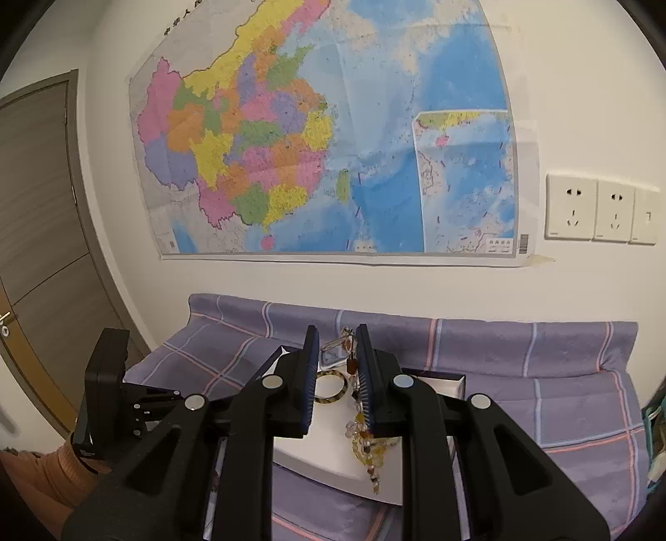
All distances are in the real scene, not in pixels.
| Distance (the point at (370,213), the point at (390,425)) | 31.9 cm. |
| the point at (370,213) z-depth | 35.6 cm. |
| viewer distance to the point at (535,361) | 30.1 cm. |
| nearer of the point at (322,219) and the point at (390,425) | The point at (390,425). |
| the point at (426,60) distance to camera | 22.6 cm. |
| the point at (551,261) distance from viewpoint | 26.7 cm. |
